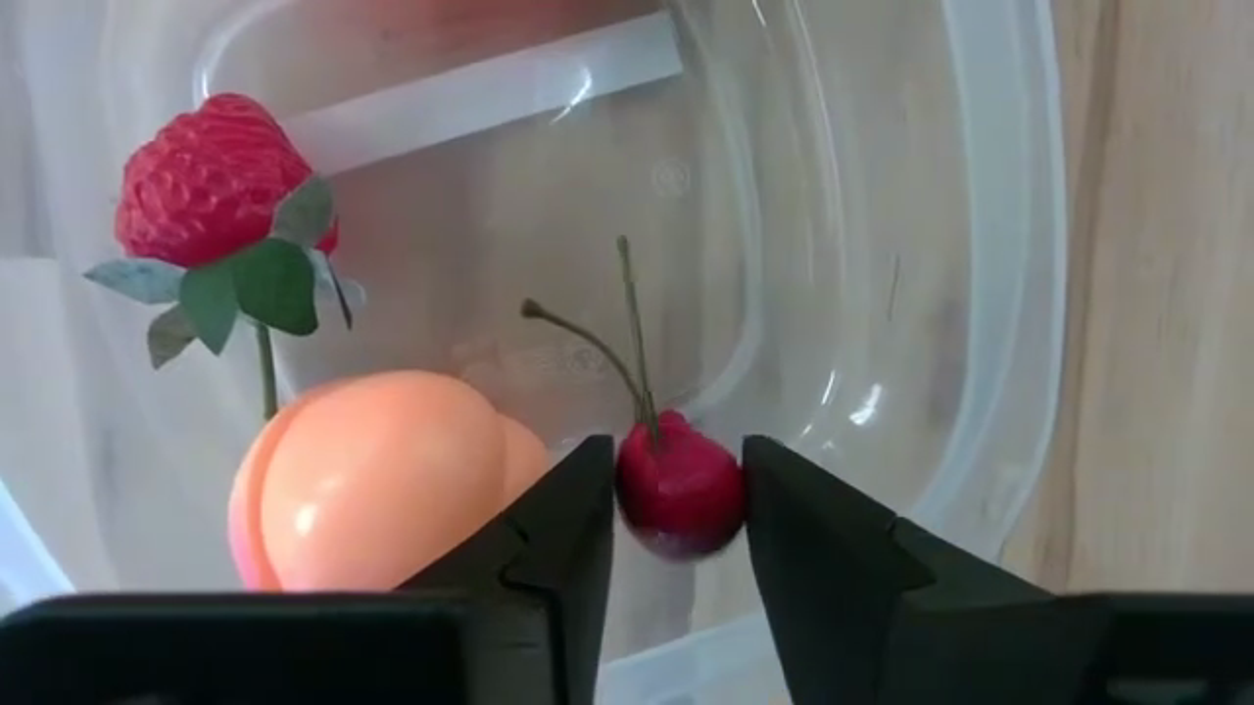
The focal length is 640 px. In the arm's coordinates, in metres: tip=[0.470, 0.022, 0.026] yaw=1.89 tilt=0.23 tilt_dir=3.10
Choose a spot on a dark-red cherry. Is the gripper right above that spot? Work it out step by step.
Dark-red cherry: at (682, 514)
Going straight down, the gripper lands at: (690, 468)
Offset right in the image ≈ -0.004 m
Offset up in the image ≈ -0.002 m
Image right, in the arm's axes = (cos(yaw), sin(yaw)) = (cos(1.89), sin(1.89)) = (-0.314, 0.949)
Image up, in the arm's axes = (-sin(yaw), cos(yaw)) = (-0.949, -0.314)
Move = offset right × image right + offset up × image up = -0.004 × (-0.314, 0.949) + (-0.002) × (-0.949, -0.314) = (0.003, -0.003) m
Goal = tip + move = (0.470, 0.022) + (0.003, -0.003) = (0.473, 0.019) m
Length of the move = √(0.003² + (-0.003)²) = 0.004 m
Lined up (within 0.02 m)? 0.004 < 0.02, so yes
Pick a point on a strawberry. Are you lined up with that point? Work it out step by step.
Strawberry: at (216, 177)
Going straight down, the gripper lands at: (690, 468)
Offset right in the image ≈ -0.073 m
Offset up in the image ≈ 0.048 m
Image right, in the arm's axes = (cos(yaw), sin(yaw)) = (cos(1.89), sin(1.89)) = (-0.314, 0.949)
Image up, in the arm's axes = (-sin(yaw), cos(yaw)) = (-0.949, -0.314)
Move = offset right × image right + offset up × image up = -0.073 × (-0.314, 0.949) + 0.048 × (-0.949, -0.314) = (-0.023, -0.084) m
Goal = tip + move = (0.470, 0.022) + (-0.023, -0.084) = (0.447, -0.062) m
Length of the move = √((-0.023)² + (-0.084)²) = 0.087 m
Lined up (within 0.02 m)? 0.087 ≥ 0.02, so no
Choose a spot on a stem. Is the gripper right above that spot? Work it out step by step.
Stem: at (639, 345)
Going straight down, the gripper lands at: (690, 468)
Offset right in the image ≈ -0.006 m
Offset up in the image ≈ 0.019 m
Image right, in the arm's axes = (cos(yaw), sin(yaw)) = (cos(1.89), sin(1.89)) = (-0.314, 0.949)
Image up, in the arm's axes = (-sin(yaw), cos(yaw)) = (-0.949, -0.314)
Move = offset right × image right + offset up × image up = -0.006 × (-0.314, 0.949) + 0.019 × (-0.949, -0.314) = (-0.016, -0.012) m
Goal = tip + move = (0.470, 0.022) + (-0.016, -0.012) = (0.454, 0.010) m
Length of the move = √((-0.016)² + (-0.012)²) = 0.02000 m
Lined up (within 0.02 m)? 0.02000 ≥ 0.02, so no
